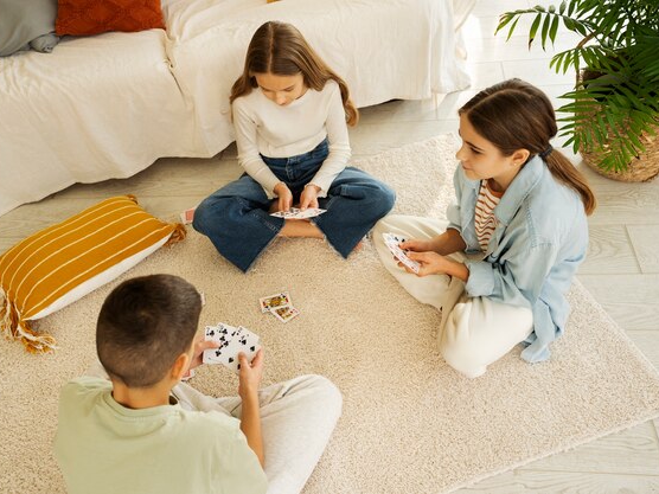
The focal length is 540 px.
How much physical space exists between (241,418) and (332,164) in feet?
3.82

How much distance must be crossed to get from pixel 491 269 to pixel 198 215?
117 centimetres

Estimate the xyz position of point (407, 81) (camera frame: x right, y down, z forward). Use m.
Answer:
(0.40, -0.85, 2.78)

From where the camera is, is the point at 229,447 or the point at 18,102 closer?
the point at 229,447

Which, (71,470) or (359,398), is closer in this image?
(71,470)

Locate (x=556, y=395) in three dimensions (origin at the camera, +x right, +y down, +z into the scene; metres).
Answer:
(0.76, 0.50, 1.84)

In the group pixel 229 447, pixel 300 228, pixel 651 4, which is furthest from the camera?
pixel 300 228

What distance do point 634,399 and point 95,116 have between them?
96.4 inches

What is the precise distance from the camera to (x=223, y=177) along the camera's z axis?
2744mm

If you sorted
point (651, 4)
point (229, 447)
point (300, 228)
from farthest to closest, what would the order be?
point (300, 228) → point (651, 4) → point (229, 447)

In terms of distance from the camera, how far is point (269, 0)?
2665 millimetres

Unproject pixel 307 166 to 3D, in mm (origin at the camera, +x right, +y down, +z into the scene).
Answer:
(-96, -352, 2358)

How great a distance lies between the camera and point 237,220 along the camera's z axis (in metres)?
2.19

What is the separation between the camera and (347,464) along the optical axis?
1.73 m

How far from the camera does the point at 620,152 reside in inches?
85.0

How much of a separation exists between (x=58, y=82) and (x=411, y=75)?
5.50 feet

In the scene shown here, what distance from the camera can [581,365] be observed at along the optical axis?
1.90 metres

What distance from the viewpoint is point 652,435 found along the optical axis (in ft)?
5.67

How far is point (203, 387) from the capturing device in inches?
76.1

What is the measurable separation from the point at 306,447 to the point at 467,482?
528 millimetres

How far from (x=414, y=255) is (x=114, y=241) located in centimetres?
123

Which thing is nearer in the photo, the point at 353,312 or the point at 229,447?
the point at 229,447

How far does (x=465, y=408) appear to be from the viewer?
6.00 feet
